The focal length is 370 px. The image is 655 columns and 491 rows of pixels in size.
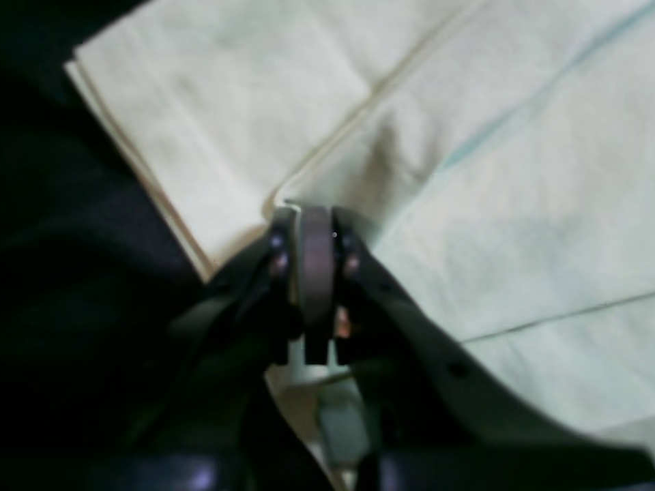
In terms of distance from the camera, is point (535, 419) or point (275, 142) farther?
point (275, 142)

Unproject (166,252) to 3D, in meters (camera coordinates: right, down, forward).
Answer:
(-0.056, 0.003, 0.126)

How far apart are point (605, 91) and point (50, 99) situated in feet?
0.591

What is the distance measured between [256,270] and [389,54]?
0.265ft

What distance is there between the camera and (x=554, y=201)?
0.401ft

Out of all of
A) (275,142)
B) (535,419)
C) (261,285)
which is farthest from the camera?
(275,142)

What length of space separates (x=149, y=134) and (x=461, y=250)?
0.357ft

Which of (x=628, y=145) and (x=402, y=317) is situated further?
(x=628, y=145)

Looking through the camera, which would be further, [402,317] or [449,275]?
[449,275]

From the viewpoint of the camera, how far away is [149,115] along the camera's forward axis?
11.8 centimetres

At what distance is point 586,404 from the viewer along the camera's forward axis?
125 millimetres

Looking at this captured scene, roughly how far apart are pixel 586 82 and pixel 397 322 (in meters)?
0.104

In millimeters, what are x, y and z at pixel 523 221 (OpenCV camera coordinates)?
(63, -8, 123)

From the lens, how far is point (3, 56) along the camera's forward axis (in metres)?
0.119

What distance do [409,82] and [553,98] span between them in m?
0.046

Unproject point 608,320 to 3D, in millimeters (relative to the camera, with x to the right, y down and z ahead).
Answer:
(93, 25, 126)

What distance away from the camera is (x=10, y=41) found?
11.8cm

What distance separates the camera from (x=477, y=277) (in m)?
0.124

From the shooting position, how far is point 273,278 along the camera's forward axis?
0.092 meters

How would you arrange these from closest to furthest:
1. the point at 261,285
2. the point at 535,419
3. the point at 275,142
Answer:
the point at 535,419, the point at 261,285, the point at 275,142

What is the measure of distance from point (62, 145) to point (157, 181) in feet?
0.125

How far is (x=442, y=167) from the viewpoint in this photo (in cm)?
12.2

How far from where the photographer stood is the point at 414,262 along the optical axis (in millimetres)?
126
